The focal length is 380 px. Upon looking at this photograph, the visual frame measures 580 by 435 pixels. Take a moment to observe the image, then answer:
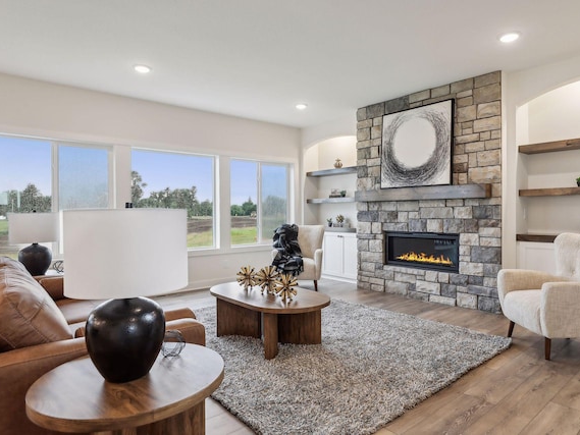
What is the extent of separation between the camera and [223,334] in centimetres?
344

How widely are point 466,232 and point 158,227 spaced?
13.1ft

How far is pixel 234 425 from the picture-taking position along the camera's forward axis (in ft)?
6.73

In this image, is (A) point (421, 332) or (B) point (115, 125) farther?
(B) point (115, 125)

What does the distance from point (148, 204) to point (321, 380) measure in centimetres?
388

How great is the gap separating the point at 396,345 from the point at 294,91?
327 centimetres

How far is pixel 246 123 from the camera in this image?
20.5 feet

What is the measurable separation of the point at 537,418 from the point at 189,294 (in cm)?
426

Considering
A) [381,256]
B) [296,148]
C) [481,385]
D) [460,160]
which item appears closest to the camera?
[481,385]

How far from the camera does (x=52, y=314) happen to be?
5.68 ft

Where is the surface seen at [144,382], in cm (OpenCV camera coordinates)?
(-52, 59, 138)

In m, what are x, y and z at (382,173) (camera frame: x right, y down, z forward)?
(1.29, -0.61, 5.25)

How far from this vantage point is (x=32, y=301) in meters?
1.62

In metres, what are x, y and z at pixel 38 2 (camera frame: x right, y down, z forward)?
(-1.82, -1.56, 2.80)

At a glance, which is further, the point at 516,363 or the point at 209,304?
the point at 209,304

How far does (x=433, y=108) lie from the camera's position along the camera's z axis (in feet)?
15.3

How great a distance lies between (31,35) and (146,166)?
2.28 meters

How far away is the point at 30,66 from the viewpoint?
4000 millimetres

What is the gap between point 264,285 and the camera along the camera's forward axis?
3.33m

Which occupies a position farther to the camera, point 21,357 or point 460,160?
point 460,160

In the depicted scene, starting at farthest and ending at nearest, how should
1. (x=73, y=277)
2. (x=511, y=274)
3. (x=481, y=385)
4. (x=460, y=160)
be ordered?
(x=460, y=160), (x=511, y=274), (x=481, y=385), (x=73, y=277)

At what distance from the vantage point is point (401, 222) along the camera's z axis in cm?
512

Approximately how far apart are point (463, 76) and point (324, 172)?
2.82 m
